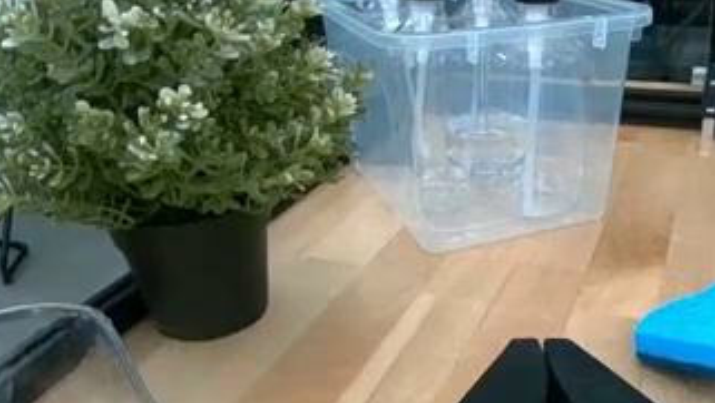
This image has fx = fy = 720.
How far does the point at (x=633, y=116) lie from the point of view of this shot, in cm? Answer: 72.5
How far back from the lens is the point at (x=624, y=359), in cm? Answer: 36.1
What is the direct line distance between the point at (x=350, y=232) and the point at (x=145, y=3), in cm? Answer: 24.2
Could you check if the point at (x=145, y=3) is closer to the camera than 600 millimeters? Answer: Yes.
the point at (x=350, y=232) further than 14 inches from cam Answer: Yes.
